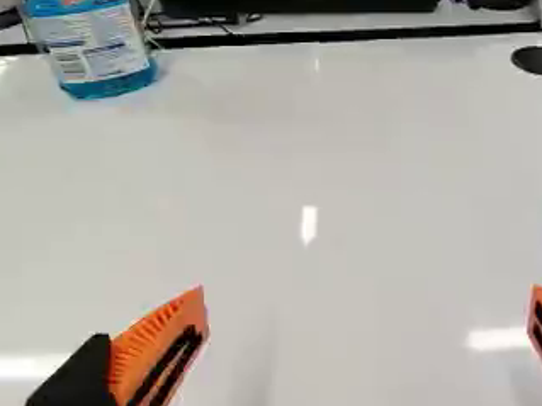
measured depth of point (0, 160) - 18.5 in
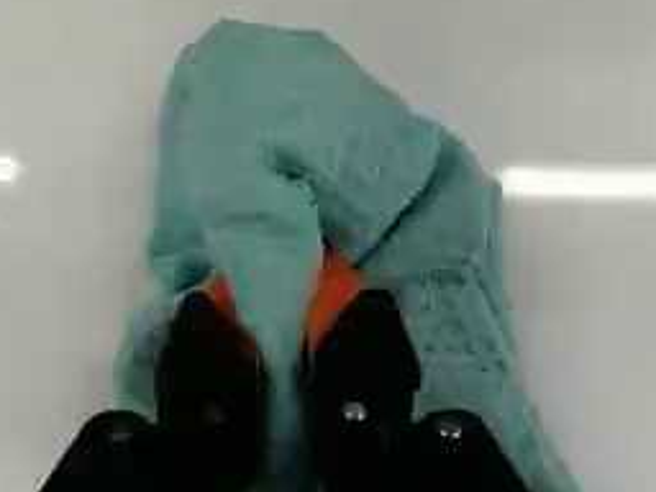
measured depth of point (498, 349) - 6.9 in
